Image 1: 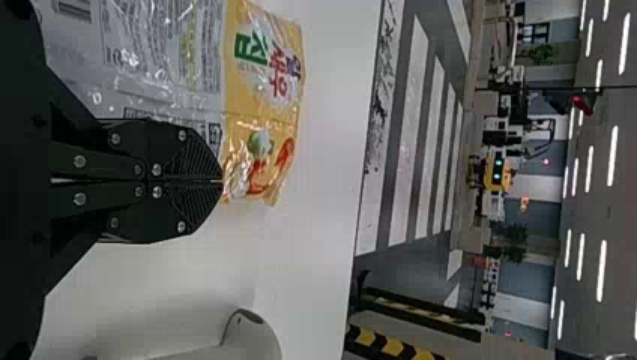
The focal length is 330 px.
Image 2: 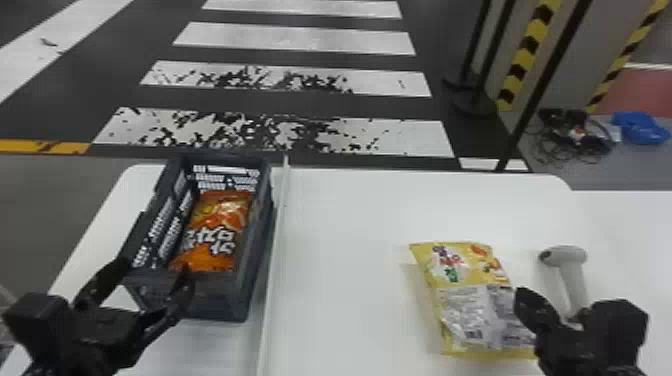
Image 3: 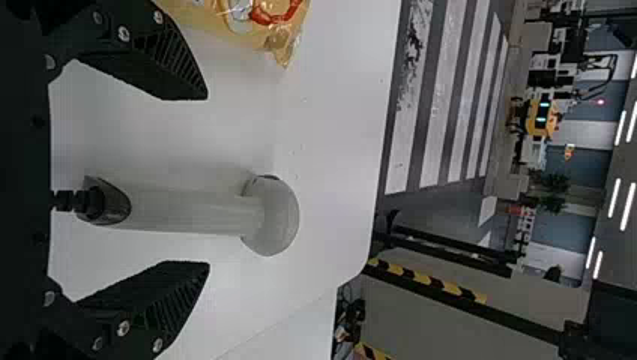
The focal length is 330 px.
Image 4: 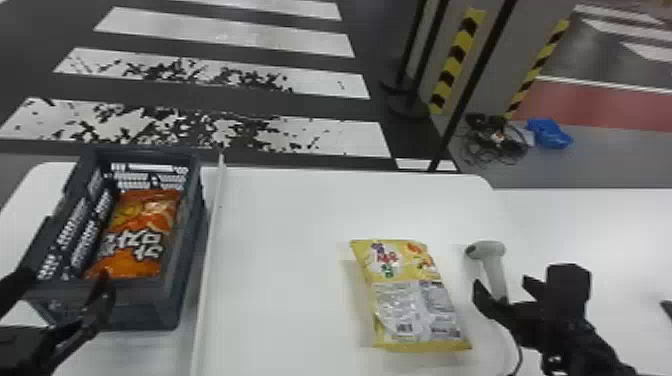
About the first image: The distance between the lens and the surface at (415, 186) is 3.70 m.
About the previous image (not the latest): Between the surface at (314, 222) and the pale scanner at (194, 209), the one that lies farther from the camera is the surface at (314, 222).
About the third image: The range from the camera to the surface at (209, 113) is 0.27 m.
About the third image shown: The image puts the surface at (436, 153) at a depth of 3.26 m.
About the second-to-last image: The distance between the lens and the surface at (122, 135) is 0.22 m.
